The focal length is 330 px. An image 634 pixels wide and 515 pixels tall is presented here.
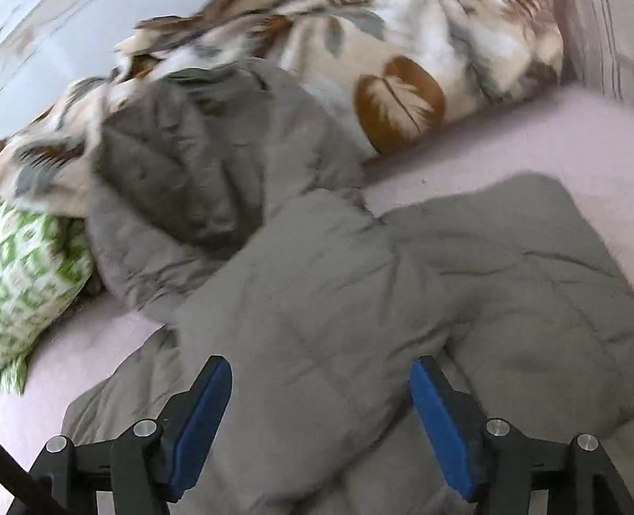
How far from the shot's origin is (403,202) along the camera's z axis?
0.350 metres

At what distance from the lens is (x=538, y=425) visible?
0.363ft

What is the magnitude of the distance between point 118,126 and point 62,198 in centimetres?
14.1

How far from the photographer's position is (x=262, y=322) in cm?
16.1

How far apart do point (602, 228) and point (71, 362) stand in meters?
0.677

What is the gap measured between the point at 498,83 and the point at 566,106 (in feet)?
0.539

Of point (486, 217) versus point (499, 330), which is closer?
point (499, 330)

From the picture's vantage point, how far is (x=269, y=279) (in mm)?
175

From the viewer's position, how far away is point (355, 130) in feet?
1.229

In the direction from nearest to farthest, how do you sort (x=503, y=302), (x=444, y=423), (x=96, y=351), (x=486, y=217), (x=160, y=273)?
(x=444, y=423) → (x=503, y=302) → (x=486, y=217) → (x=160, y=273) → (x=96, y=351)

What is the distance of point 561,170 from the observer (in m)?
0.285

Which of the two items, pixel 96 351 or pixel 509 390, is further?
pixel 96 351

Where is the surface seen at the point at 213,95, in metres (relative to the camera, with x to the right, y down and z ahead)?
(-0.108, -0.169, 0.303)

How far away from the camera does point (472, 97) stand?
0.345 metres

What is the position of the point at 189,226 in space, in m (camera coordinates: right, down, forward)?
(-0.130, -0.033, 0.319)

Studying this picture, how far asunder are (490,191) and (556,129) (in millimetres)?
275

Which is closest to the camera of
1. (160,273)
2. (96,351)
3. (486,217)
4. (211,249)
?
(486,217)

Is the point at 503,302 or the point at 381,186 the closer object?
the point at 503,302

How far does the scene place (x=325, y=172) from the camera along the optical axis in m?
0.282

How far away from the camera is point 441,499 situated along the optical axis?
0.107 metres

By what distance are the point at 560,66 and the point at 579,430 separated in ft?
1.669

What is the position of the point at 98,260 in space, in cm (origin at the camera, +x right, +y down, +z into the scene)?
(-22.4, 0.0, 28.6)

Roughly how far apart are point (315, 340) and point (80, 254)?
381mm
